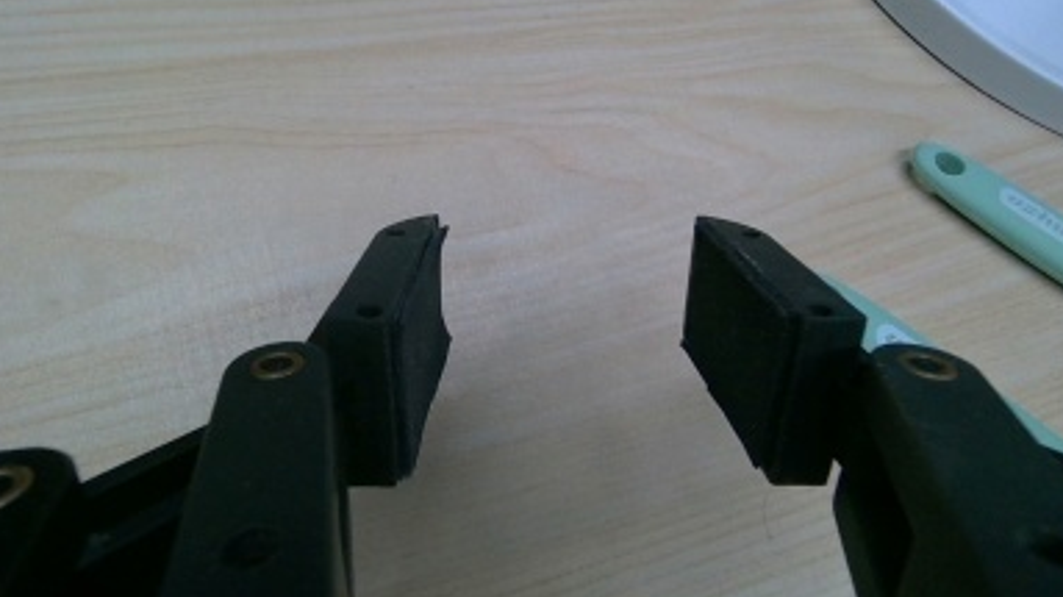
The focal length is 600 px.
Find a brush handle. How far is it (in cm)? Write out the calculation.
Position in the image: (1047, 240)
Edge pixels: (1005, 246), (1037, 197)
Apparent size = sqrt((1037 - 1005)**2 + (246 - 197)**2) = 59 px
Physical size ~ 1.6 cm
Depth = focal length * physical size / apparent size = 600 * 1.6 / 59 = 16.3 cm
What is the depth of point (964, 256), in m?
0.154
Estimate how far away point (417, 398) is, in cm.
8.5
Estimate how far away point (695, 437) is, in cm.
12.3
